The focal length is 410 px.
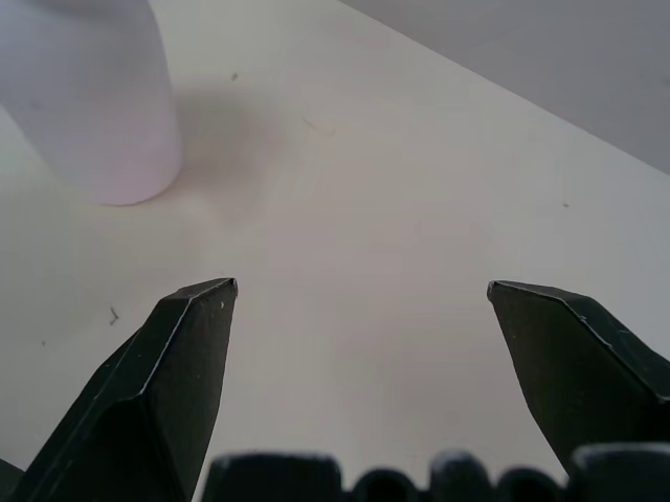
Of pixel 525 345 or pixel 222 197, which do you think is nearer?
pixel 525 345

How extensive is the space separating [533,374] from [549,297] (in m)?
0.017

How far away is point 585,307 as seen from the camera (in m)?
0.073

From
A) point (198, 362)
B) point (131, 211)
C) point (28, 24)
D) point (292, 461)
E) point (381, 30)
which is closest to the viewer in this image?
point (292, 461)

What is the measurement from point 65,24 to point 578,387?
19.5 cm

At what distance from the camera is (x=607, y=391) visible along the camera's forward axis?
0.210 feet

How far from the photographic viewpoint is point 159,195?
0.266 meters

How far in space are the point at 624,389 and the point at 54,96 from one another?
20.4 cm

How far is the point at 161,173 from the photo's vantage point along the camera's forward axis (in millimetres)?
241

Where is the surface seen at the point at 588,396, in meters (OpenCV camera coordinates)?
(0.043, 0.024, 0.068)

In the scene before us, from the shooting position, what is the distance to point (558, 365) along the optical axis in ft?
0.246

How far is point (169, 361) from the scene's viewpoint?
64 millimetres

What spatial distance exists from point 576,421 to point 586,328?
0.017 meters

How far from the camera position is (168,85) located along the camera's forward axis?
21.3cm

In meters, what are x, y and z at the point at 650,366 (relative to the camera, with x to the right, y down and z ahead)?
(0.048, 0.017, 0.061)

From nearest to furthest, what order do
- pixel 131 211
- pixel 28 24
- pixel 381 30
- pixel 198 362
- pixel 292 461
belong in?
pixel 292 461, pixel 198 362, pixel 28 24, pixel 131 211, pixel 381 30

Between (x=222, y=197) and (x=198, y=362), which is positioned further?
(x=222, y=197)

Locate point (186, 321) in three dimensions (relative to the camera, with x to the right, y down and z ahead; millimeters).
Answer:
(-25, 12, 71)

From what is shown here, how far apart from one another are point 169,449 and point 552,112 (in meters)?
0.440

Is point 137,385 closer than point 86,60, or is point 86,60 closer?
point 137,385

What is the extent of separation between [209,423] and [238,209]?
0.687 ft

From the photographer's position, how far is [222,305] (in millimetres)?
94

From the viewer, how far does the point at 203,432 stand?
75 millimetres
